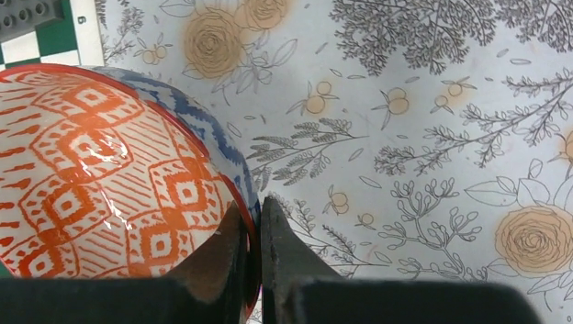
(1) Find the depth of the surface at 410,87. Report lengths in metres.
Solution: Around 0.228 metres
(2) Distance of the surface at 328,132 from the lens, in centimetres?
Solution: Around 24.3 centimetres
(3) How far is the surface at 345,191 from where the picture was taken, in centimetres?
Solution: Around 24.7 centimetres
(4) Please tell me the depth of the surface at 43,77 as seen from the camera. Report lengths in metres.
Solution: Around 0.124 metres
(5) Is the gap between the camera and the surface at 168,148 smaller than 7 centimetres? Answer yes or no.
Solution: No
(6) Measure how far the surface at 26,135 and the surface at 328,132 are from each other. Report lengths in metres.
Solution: Around 0.159 metres
